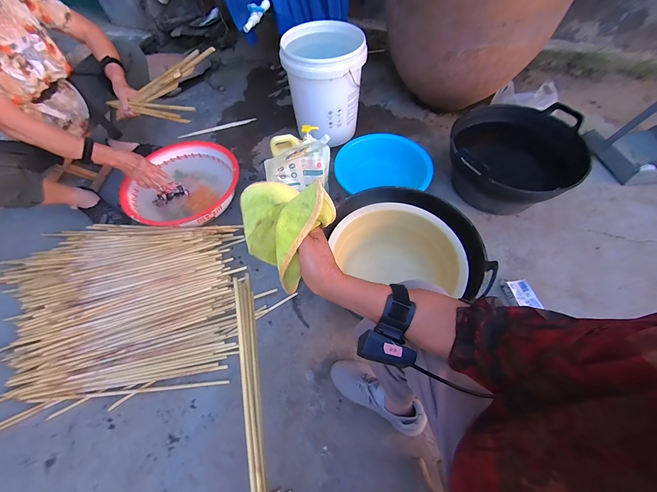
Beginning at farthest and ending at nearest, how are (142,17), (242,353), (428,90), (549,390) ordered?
(142,17) → (428,90) → (242,353) → (549,390)

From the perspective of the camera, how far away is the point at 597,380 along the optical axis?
0.616 ft

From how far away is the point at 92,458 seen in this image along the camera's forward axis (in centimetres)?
65.2

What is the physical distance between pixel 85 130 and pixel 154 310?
668mm

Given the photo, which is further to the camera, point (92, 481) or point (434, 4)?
point (434, 4)

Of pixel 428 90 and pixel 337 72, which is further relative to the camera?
pixel 428 90

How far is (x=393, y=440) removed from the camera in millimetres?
642

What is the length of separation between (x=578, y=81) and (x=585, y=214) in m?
0.713

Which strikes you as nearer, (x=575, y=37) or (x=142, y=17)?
(x=575, y=37)

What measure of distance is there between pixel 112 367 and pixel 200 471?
33.7 cm

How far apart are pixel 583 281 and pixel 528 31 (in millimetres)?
740

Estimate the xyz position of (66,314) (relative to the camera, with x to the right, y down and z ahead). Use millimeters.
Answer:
(-699, 183, 758)

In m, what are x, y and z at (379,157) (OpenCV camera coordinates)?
(0.183, -0.321, 1.029)

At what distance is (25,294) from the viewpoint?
0.811 meters

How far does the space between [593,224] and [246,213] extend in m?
1.015

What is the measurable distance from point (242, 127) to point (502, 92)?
1.105 metres

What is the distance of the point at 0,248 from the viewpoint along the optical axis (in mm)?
942

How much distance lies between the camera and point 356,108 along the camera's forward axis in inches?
43.55

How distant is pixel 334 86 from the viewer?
37.52 inches

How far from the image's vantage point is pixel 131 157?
835mm

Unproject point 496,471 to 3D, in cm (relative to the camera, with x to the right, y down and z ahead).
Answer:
(13.9, 18.7, 23.5)

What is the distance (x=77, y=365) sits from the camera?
0.720 meters

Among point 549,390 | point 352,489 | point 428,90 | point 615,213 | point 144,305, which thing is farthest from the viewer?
point 428,90
